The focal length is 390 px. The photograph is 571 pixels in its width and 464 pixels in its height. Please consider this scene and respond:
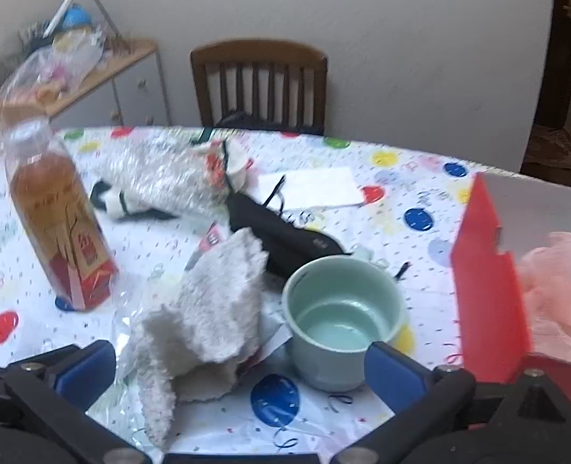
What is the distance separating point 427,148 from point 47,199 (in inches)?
49.45

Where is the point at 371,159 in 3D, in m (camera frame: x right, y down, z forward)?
(0.130, -0.109, 0.579)

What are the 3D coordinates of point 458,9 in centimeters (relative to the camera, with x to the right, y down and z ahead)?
(54.1, -67.5, 98.7)

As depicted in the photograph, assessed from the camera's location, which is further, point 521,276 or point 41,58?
point 41,58

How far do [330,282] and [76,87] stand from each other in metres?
0.889

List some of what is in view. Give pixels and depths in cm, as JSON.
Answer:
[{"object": "black soft pouch", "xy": [278, 230], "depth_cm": 35.3}, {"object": "white fluffy cloth", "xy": [206, 315], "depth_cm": 25.3}, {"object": "wooden chair", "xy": [259, 81], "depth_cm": 123.7}, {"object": "pale green cup", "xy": [345, 315], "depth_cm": 33.0}, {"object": "red box", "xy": [491, 283], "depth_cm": 28.0}]

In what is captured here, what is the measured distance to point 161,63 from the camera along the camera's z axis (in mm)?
1244

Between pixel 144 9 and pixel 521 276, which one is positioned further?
pixel 144 9

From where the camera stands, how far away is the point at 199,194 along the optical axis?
0.434 m

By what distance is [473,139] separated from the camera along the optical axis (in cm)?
124.0

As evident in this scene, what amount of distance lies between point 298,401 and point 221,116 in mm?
1179

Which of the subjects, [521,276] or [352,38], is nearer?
[521,276]

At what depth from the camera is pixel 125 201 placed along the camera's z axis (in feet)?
1.487

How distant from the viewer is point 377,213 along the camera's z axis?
474 millimetres

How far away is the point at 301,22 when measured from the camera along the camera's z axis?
1.108 meters

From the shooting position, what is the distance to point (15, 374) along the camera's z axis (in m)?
0.071

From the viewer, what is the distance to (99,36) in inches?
37.70

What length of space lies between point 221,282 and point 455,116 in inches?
47.55
